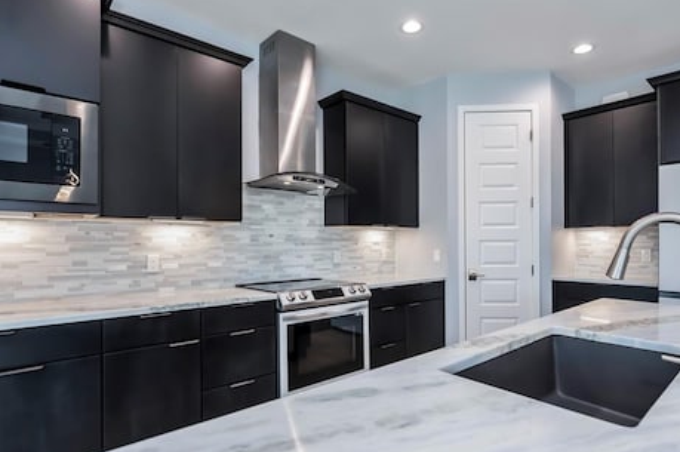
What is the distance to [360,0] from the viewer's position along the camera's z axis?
264 centimetres

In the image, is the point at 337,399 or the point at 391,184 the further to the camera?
the point at 391,184

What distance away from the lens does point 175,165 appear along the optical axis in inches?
101

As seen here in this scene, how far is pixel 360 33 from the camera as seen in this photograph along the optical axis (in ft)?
10.1

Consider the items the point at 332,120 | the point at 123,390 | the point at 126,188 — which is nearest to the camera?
the point at 123,390

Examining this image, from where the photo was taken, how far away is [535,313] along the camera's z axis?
3592 millimetres

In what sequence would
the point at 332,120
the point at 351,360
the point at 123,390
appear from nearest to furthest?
the point at 123,390 → the point at 351,360 → the point at 332,120

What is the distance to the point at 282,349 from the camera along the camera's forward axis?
2.56m

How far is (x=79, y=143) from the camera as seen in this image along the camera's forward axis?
84.0 inches

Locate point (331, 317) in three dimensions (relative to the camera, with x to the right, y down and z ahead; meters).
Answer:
(-0.06, 0.62, 2.80)

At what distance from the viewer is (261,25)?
2.98 metres

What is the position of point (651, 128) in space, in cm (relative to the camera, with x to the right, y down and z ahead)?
(263, -82, 345)

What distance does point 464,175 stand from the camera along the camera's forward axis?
12.4 feet

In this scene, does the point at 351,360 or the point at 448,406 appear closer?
the point at 448,406

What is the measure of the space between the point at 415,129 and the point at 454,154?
1.66 feet

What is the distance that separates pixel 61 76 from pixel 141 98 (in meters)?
0.42

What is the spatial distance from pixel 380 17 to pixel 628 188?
2.61 m

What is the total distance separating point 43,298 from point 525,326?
2.44 metres

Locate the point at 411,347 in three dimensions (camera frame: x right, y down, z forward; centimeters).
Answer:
(60, 103, 347)

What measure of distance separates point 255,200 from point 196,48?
3.61ft

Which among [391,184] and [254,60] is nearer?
[254,60]

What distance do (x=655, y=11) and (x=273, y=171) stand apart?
2764 mm

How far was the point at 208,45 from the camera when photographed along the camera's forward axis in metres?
2.69
